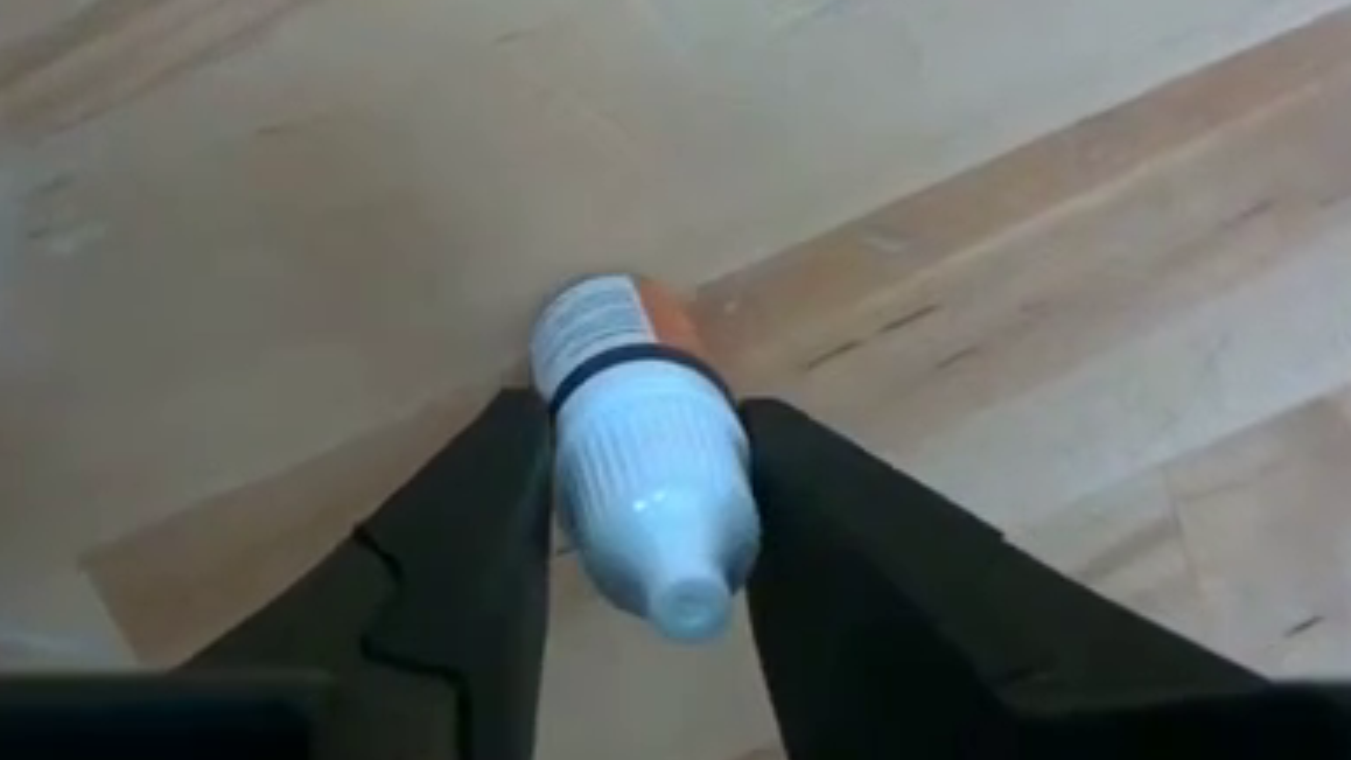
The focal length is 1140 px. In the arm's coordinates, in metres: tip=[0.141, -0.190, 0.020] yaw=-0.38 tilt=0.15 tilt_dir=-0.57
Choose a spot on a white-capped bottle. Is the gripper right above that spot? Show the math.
White-capped bottle: at (656, 492)
Spot straight below the gripper: (643, 440)
Gap right in the image ≈ -0.004 m
Gap up in the image ≈ 0.007 m, ignoring height (the point only appears below the landing spot because of the viewpoint)
Image right, in the arm's axes = (cos(yaw), sin(yaw)) = (cos(-0.38), sin(-0.38)) = (0.929, -0.371)
Image up, in the arm's axes = (-sin(yaw), cos(yaw)) = (0.371, 0.929)
Move = gap right · image right + gap up · image up = -0.004 · (0.929, -0.371) + 0.007 · (0.371, 0.929) = (-0.001, 0.008) m
Target = tip + move = (0.141, -0.190) + (-0.001, 0.008) = (0.140, -0.182) m
Length of the move = √((-0.001)² + 0.008²) = 0.008 m
Lined up (within 0.02 m)? 0.008 < 0.02, so yes
